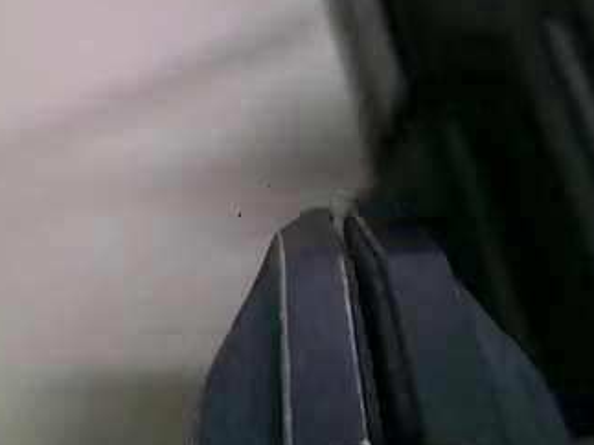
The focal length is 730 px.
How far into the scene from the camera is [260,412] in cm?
6.2

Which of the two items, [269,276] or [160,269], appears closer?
[269,276]

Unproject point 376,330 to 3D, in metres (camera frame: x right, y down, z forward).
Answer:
(0.007, 0.010, 0.070)

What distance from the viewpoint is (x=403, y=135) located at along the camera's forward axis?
10.1cm

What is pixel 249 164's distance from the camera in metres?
0.123

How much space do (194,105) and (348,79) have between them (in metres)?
0.027

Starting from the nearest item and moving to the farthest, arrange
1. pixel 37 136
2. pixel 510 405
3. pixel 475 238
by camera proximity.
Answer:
pixel 510 405, pixel 475 238, pixel 37 136

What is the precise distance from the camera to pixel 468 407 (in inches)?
2.48

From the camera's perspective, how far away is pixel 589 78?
0.311 feet

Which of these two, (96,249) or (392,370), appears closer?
(392,370)

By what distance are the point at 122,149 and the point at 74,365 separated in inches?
1.46

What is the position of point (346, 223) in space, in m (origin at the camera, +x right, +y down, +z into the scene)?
(0.006, 0.000, 0.094)

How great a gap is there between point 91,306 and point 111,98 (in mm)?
38

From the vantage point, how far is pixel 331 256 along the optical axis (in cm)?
7.7

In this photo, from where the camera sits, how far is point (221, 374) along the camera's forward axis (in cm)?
6.7

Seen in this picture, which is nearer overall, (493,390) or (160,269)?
(493,390)

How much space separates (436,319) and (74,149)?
0.076 m

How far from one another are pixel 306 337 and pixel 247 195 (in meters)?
0.056

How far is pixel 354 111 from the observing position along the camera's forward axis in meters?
0.126

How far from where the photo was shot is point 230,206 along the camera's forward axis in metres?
0.120

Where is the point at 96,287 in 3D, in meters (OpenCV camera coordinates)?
(-0.032, 0.010, 0.113)

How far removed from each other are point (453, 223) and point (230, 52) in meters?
0.060

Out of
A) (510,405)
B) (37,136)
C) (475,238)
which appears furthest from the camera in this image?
(37,136)
